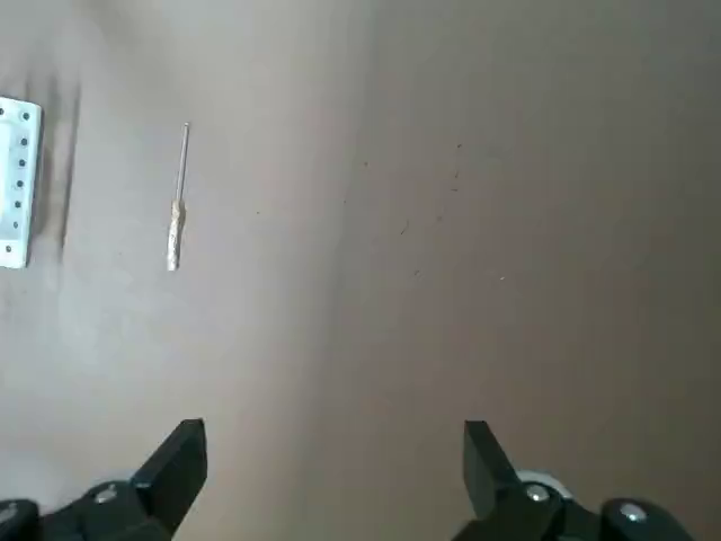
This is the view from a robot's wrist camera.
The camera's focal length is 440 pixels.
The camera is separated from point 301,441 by 611 mm.
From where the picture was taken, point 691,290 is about 572 mm away.
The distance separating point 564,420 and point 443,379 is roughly 178 mm.
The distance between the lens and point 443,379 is 595 mm.
